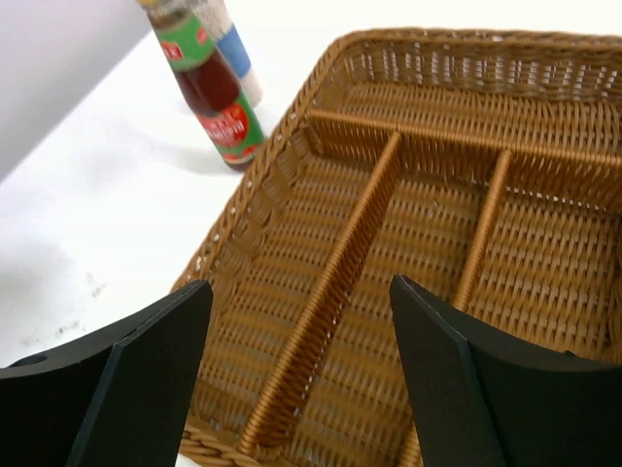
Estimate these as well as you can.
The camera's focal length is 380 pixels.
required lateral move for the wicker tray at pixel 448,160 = right
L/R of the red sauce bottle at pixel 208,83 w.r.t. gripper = left
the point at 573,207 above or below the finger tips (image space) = above
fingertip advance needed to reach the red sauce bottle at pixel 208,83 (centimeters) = 22.7
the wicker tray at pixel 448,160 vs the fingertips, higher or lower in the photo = higher
